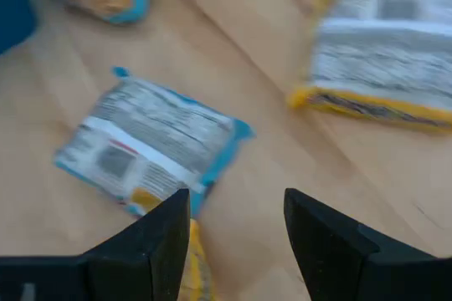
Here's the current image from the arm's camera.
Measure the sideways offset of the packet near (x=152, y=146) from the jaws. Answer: Left 60 millimetres
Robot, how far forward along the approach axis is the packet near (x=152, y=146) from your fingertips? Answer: About 107 millimetres
